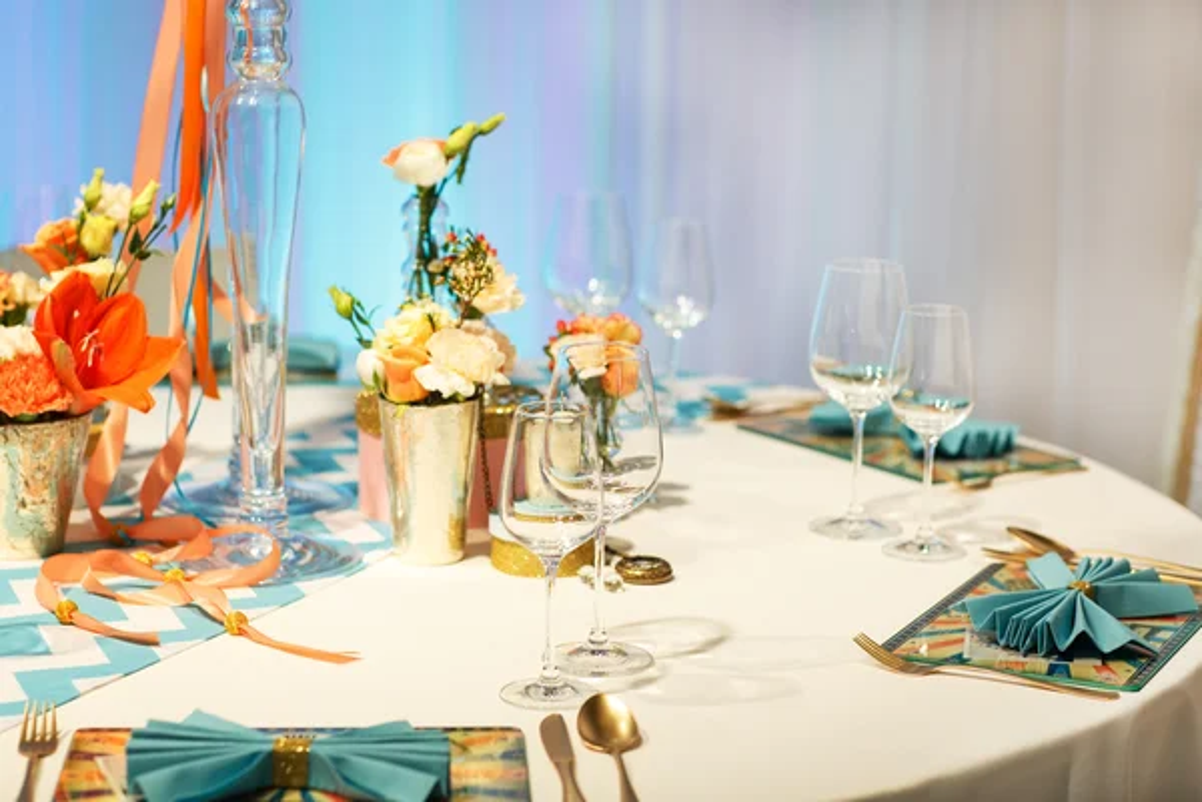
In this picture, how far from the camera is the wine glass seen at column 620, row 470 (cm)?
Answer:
141.8cm
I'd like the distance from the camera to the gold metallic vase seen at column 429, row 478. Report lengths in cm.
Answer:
165.2cm
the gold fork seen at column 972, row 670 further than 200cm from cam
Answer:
no
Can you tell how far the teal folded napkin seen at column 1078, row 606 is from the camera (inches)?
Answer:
58.9in
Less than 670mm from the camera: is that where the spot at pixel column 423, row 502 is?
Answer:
no
